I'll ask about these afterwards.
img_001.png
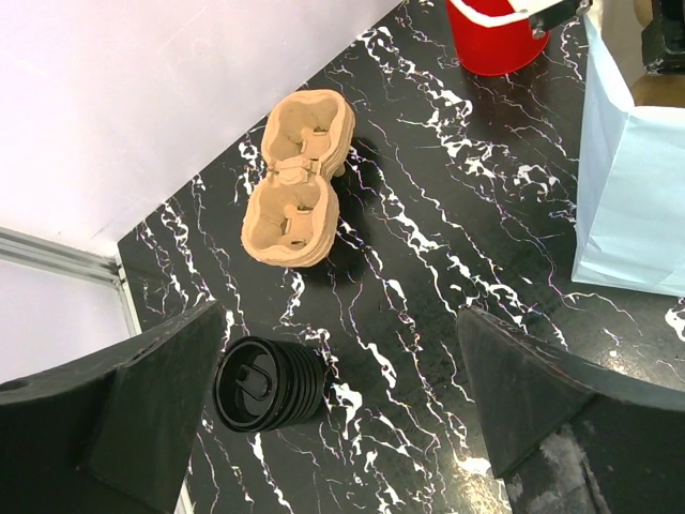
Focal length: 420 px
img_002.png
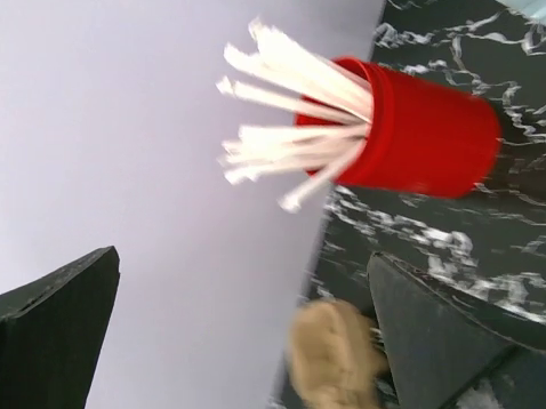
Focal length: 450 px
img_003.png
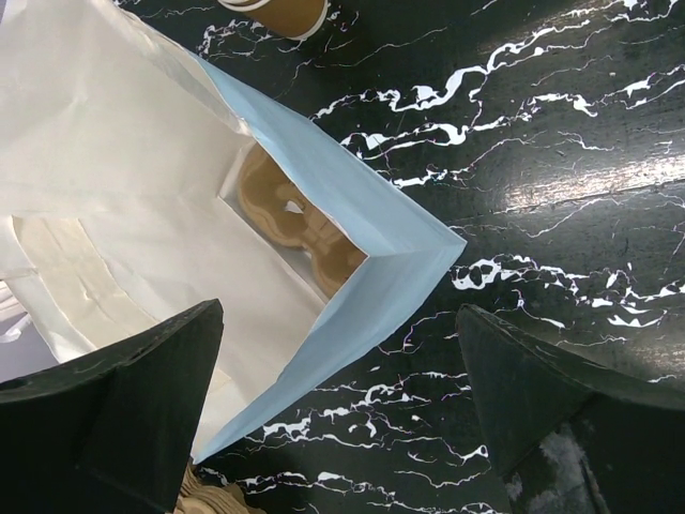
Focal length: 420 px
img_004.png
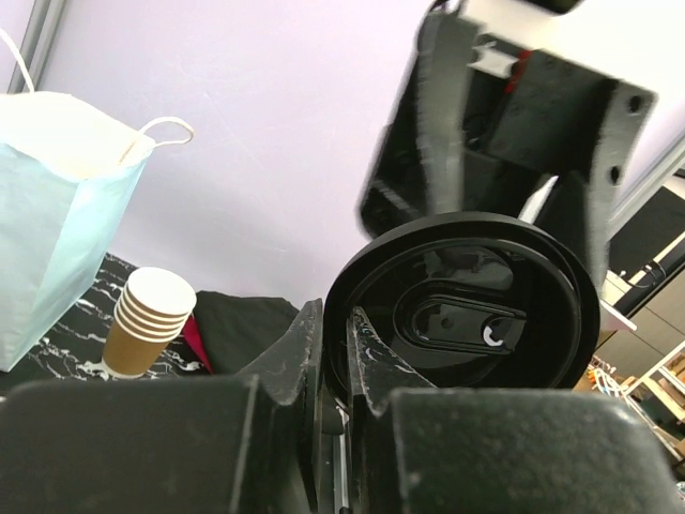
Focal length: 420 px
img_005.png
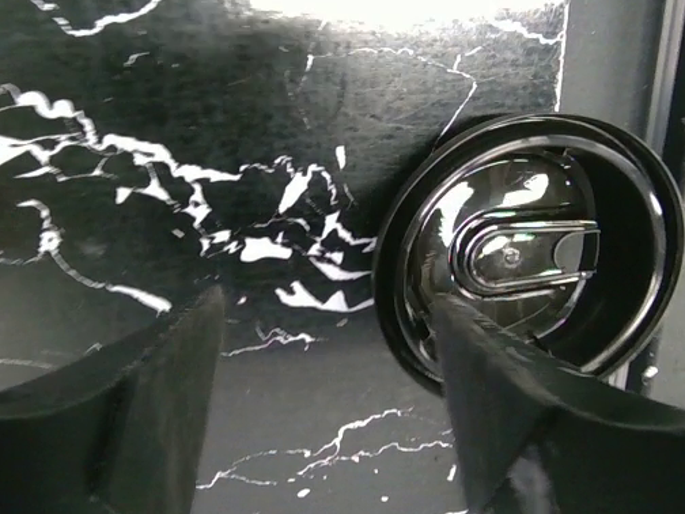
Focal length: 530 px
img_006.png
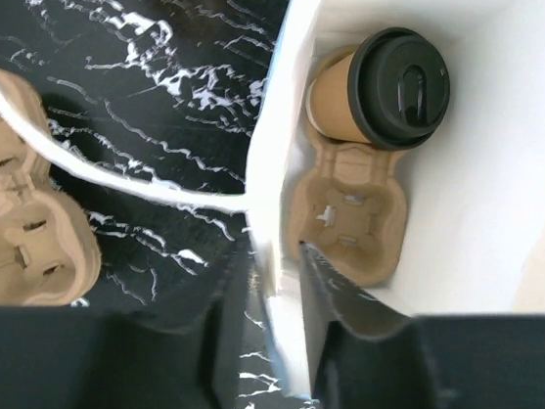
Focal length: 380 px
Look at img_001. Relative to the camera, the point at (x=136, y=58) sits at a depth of 46.9 centimetres.
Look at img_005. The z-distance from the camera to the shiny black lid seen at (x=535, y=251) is 16.9 centimetres.
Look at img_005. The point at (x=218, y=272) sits 15.9 centimetres from the camera.
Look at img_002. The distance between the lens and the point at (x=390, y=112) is 34.4 centimetres.
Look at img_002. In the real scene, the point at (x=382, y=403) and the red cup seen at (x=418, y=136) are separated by 31.0 centimetres, point to point.
